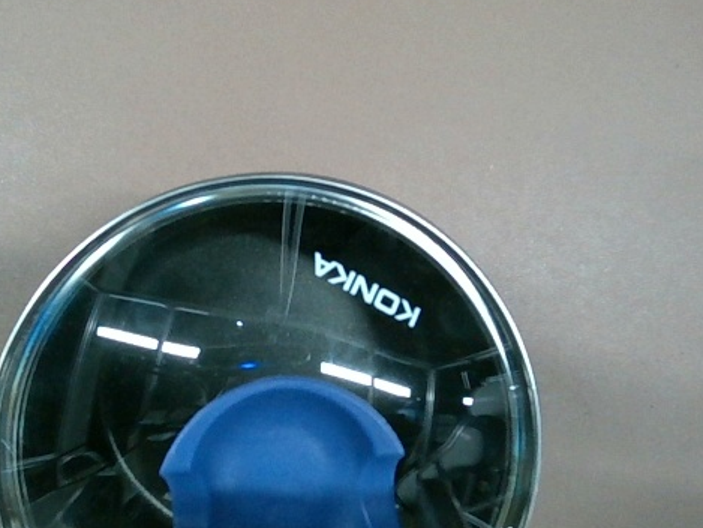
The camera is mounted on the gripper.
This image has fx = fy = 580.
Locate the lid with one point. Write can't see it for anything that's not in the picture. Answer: (272, 323)
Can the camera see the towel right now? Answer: No
